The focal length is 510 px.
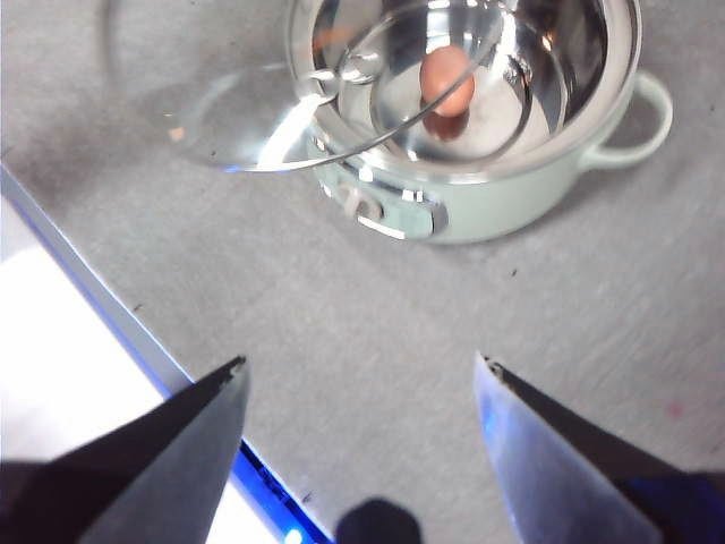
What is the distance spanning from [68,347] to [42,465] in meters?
0.458

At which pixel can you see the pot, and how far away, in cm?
[499,194], 33.7 cm

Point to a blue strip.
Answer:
(124,329)

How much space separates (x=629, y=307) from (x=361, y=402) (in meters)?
0.232

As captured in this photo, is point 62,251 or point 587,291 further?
point 62,251

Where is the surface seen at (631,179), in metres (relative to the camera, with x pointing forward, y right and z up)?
(0.450, 0.228, 0.079)

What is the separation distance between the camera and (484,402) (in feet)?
0.417

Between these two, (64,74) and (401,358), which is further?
(64,74)

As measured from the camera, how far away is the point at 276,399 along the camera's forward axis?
422 millimetres

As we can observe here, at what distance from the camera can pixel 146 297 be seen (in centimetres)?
45.5

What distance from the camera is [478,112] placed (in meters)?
0.441

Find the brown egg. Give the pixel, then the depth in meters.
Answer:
[446, 82], 0.397 meters

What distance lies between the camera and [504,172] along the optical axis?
12.51 inches

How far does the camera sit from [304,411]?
41.8 cm

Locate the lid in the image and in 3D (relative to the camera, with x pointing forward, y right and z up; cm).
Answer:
[227,112], at (50.2, -14.1, 15.4)

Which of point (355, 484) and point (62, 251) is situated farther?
point (62, 251)

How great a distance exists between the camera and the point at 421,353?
0.425 metres

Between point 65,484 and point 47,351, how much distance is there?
18.27 inches

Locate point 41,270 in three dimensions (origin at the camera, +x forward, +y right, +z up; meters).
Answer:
(0.472, -0.304, 0.000)

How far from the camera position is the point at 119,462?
0.253ft

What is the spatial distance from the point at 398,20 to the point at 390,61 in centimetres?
3.3
